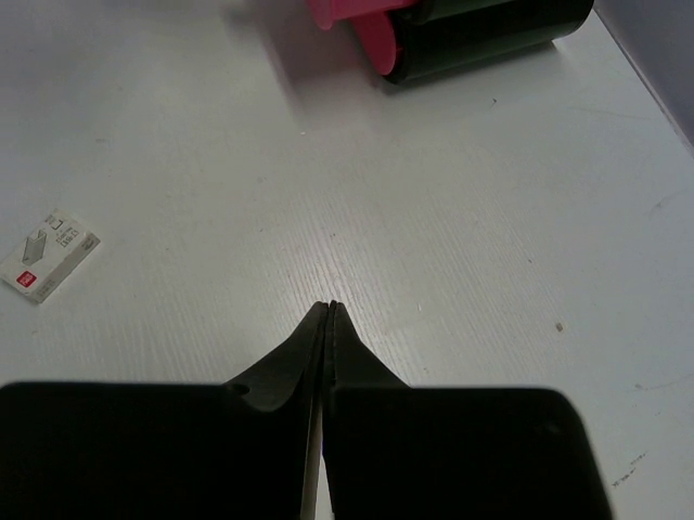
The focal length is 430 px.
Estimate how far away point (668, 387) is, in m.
0.323
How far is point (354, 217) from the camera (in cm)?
32.7
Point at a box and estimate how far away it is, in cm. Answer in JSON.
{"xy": [61, 243], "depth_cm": 27.3}
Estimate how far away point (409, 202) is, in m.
0.338
